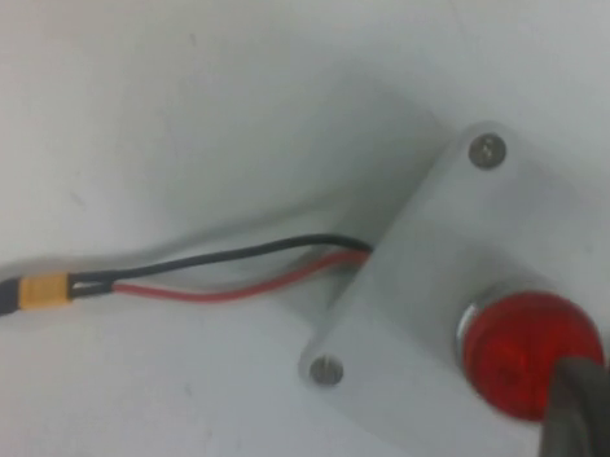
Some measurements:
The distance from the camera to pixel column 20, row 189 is 25.2 centimeters.
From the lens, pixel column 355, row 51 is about 23.5 centimeters away.
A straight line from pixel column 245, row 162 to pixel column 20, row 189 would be 7.4 centimeters long.
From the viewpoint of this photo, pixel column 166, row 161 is 24.5 centimeters away.
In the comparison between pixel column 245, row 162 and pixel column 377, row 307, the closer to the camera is pixel column 377, row 307.
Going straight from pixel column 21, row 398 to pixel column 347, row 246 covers 12.0 centimeters.
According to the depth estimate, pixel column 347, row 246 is 23.8 centimeters from the camera.
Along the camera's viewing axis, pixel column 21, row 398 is 25.7 centimeters out.
